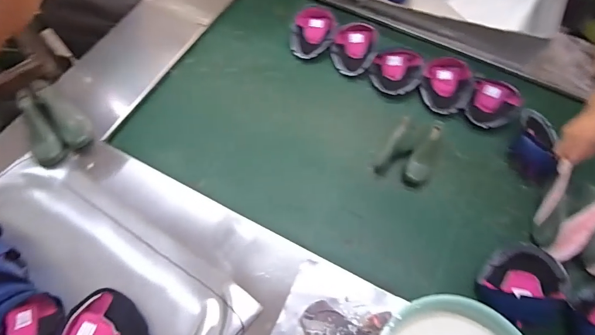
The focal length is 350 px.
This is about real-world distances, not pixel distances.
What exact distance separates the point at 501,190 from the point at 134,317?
3.015ft

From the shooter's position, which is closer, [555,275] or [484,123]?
[555,275]

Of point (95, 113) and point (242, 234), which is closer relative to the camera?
point (242, 234)

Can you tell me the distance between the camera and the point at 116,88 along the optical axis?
1024 mm

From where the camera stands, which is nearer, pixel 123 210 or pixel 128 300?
pixel 128 300

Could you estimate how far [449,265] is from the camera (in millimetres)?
846

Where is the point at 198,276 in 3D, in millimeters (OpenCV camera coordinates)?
(-216, 239, 766)

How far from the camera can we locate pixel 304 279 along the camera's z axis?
2.555 feet

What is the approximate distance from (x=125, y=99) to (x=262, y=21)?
19.04 inches

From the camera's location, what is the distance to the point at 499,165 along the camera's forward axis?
0.931m

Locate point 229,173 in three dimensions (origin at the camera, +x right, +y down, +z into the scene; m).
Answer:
(-0.179, 0.016, 0.928)

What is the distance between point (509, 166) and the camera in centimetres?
95.4

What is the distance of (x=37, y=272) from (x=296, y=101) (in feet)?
2.410

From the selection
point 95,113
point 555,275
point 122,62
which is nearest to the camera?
point 555,275

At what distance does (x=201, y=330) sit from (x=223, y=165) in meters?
0.404

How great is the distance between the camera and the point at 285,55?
3.541 ft

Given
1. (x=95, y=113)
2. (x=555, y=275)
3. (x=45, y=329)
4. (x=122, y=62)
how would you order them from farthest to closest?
(x=122, y=62)
(x=95, y=113)
(x=555, y=275)
(x=45, y=329)

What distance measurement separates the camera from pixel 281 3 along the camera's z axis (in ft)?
3.758

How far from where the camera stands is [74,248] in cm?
77.9

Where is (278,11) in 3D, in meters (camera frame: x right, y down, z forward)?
(-0.061, -0.504, 1.132)

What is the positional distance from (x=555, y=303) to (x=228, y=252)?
69.9 centimetres

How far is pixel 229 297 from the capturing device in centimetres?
74.2

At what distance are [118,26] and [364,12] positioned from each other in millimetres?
777
